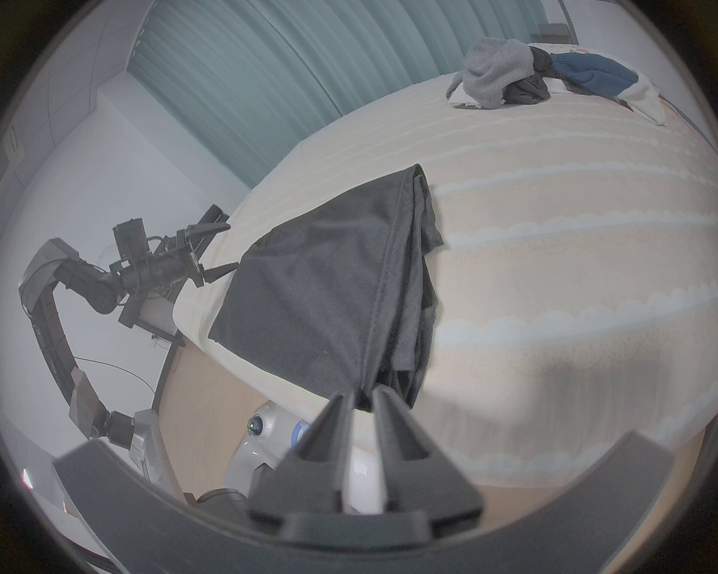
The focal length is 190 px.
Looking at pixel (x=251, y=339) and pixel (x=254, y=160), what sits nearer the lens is pixel (x=251, y=339).
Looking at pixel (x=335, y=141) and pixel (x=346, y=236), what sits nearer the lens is pixel (x=346, y=236).
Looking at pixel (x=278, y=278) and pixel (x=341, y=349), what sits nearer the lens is pixel (x=341, y=349).
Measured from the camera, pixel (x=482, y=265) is 12.2cm away.
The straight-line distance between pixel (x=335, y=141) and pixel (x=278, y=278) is 59.8cm.
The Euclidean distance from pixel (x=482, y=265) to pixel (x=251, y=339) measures 24.5cm.
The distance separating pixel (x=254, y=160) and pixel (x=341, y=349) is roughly 246.9cm.
